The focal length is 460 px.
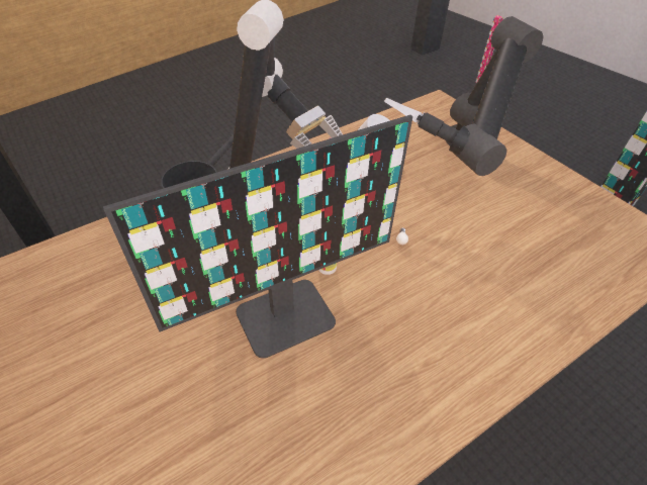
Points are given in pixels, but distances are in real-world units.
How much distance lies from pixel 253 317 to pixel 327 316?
18.7cm

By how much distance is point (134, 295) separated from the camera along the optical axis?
1206mm

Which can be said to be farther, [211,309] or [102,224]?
[102,224]

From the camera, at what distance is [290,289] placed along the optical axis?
1108 mm

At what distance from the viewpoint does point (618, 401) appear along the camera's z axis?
1950mm

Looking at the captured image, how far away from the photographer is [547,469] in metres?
1.760

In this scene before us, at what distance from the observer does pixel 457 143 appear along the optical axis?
1.313 m

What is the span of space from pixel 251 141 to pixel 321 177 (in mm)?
367

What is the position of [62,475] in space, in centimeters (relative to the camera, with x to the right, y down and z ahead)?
(-52.6, 46.9, 90.5)

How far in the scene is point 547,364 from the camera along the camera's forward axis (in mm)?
1105

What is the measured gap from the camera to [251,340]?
3.655ft

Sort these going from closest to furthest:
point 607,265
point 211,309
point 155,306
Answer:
point 155,306 → point 211,309 → point 607,265

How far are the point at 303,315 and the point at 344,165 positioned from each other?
17.42 inches

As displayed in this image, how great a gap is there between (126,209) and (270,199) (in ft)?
0.839

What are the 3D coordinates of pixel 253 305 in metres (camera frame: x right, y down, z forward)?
(-0.183, 0.163, 1.182)

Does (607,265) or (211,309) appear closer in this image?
(211,309)

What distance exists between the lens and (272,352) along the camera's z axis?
1.094m

